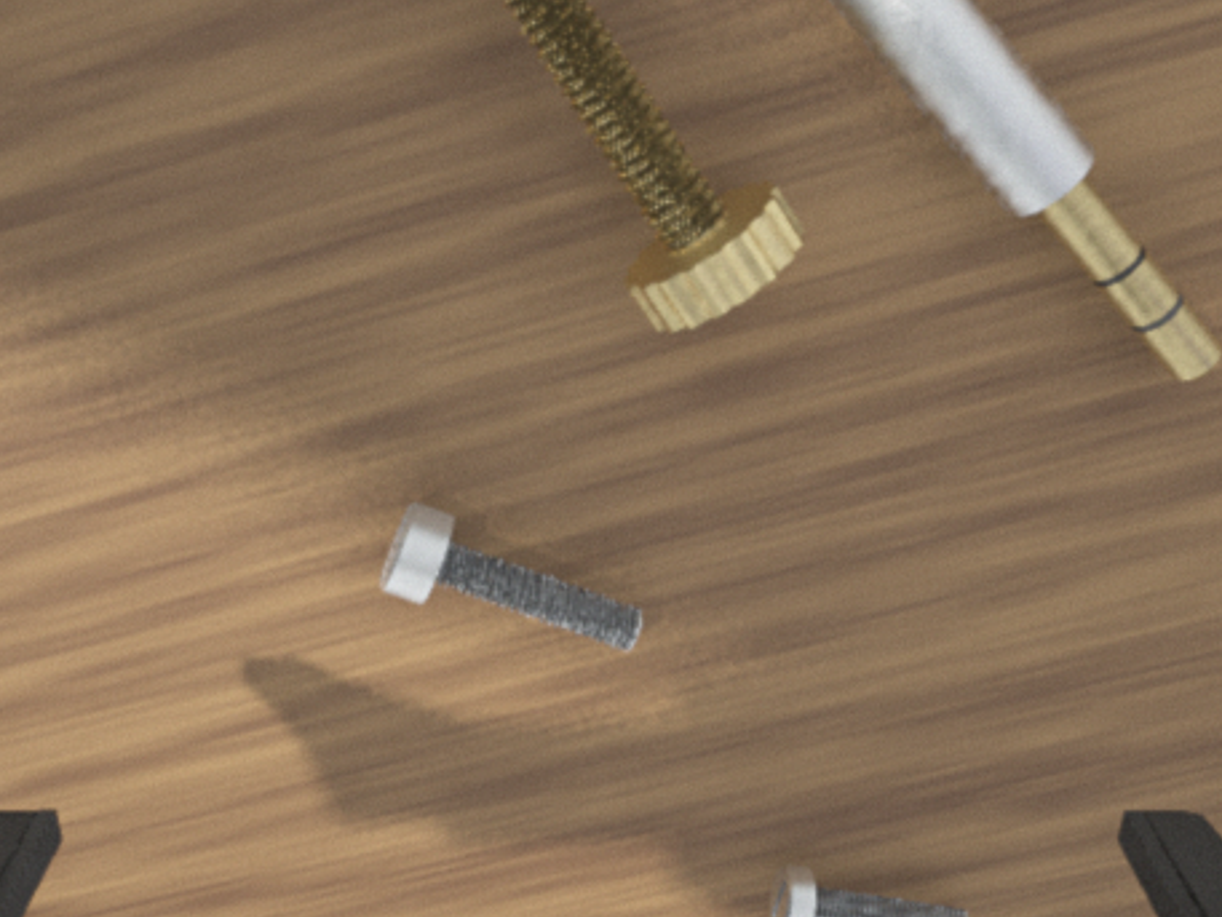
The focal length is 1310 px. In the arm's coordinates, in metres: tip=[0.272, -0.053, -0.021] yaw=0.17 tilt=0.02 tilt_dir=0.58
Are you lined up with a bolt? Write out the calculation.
Bolt: at (498, 581)
Spot straight below the gripper: (582, 609)
Error right in the image ≈ -0.011 m
Error up in the image ≈ 0.009 m
Image right, in the arm's axes = (cos(yaw), sin(yaw)) = (cos(0.17), sin(0.17)) = (0.986, 0.169)
Image up, in the arm's axes = (-sin(yaw), cos(yaw)) = (-0.169, 0.986)
Move = error right × image right + error up × image up = -0.011 × (0.986, 0.169) + 0.009 × (-0.169, 0.986) = (-0.012, 0.007) m
Target = tip + move = (0.272, -0.053) + (-0.012, 0.007) = (0.260, -0.046) m
Length of the move = √((-0.012)² + 0.007²) = 0.014 m
Lined up (within 0.02 m)? 0.014 < 0.02, so yes
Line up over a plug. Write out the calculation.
Plug: at (988, 102)
Spot straight below the gripper: (582, 609)
Error right in the image ≈ 0.041 m
Error up in the image ≈ 0.067 m
Image right, in the arm's axes = (cos(yaw), sin(yaw)) = (cos(0.17), sin(0.17)) = (0.986, 0.169)
Image up, in the arm's axes = (-sin(yaw), cos(yaw)) = (-0.169, 0.986)
Move = error right × image right + error up × image up = 0.041 × (0.986, 0.169) + 0.067 × (-0.169, 0.986) = (0.029, 0.073) m
Target = tip + move = (0.272, -0.053) + (0.029, 0.073) = (0.301, 0.020) m
Length of the move = √(0.029² + 0.073²) = 0.079 m
Lined up to begin with (within 0.02 m)? 0.079 ≥ 0.02, so no
